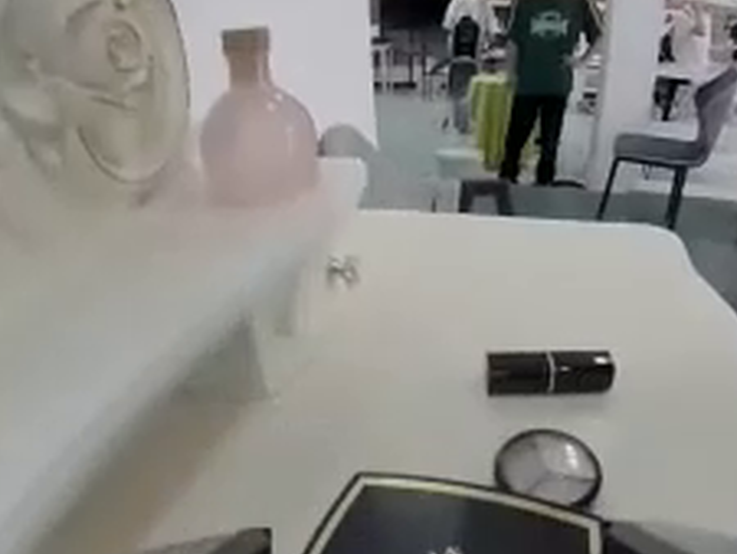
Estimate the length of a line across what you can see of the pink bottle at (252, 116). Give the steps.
Actual span ≈ 6.5 cm
Opposite edges: (207, 116), (309, 116)
Span in pixels = 309 - 207 = 102 px
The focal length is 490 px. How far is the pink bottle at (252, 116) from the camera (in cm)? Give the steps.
Depth = focal length · actual span / span in pixels = 490 · 6.5 / 102 = 31.2 cm
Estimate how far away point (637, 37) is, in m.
2.29
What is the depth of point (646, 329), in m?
0.34
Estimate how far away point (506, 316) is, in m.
0.35
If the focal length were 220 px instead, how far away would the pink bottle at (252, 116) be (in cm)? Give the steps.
Depth = focal length · actual span / span in pixels = 220 · 6.5 / 102 = 14.0 cm
